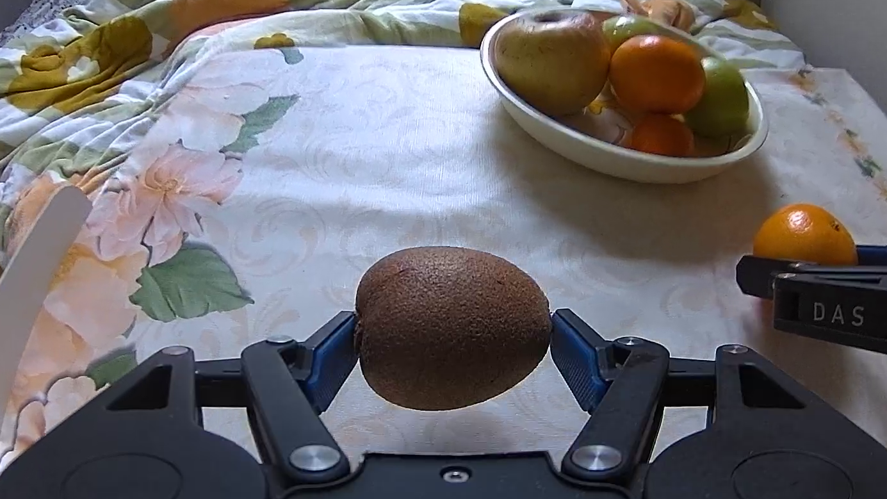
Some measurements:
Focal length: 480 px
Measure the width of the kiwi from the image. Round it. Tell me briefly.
Approximately 5 cm.
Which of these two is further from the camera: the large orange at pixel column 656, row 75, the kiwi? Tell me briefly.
My answer is the large orange.
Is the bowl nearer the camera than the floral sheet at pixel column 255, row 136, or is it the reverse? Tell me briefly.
The bowl is closer.
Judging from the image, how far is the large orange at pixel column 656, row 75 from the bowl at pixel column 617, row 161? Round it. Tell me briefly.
roughly 6 cm
